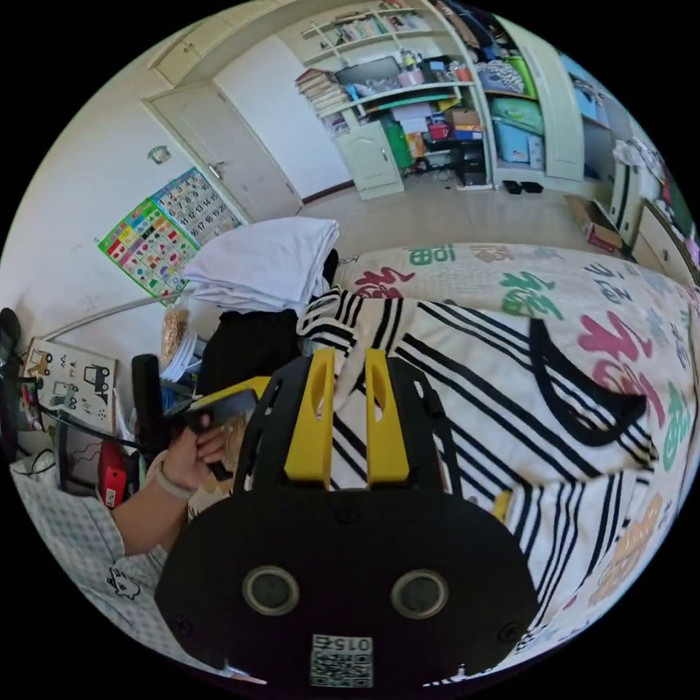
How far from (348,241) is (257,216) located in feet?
3.31

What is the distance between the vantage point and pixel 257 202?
142.7cm

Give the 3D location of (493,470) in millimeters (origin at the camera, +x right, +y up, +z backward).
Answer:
(141, -114, -155)

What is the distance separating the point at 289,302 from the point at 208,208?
1.57 meters

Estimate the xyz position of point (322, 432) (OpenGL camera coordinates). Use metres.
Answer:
(-0.010, -0.028, -0.071)

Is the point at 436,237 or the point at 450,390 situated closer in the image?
the point at 450,390

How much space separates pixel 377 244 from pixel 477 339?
103.0cm

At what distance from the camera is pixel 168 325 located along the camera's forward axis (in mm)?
713

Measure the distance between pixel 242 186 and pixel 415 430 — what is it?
2.11 meters

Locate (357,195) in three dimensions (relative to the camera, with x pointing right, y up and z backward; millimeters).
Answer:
(60, 1463, -1539)

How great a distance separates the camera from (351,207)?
4.718ft

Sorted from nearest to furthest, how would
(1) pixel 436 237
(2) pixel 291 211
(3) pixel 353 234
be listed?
(1) pixel 436 237 → (3) pixel 353 234 → (2) pixel 291 211

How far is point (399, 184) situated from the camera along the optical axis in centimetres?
121.5

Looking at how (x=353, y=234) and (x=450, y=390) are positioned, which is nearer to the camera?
(x=450, y=390)

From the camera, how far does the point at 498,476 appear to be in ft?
0.49

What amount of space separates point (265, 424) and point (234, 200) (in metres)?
1.94

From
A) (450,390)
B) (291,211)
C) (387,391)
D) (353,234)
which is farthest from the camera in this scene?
(291,211)

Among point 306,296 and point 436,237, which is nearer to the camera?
point 306,296

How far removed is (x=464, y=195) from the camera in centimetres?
100.3

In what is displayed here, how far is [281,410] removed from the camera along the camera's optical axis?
0.256 feet

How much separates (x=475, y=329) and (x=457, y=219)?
3.560 feet

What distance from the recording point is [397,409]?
0.261 ft

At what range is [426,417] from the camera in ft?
0.25
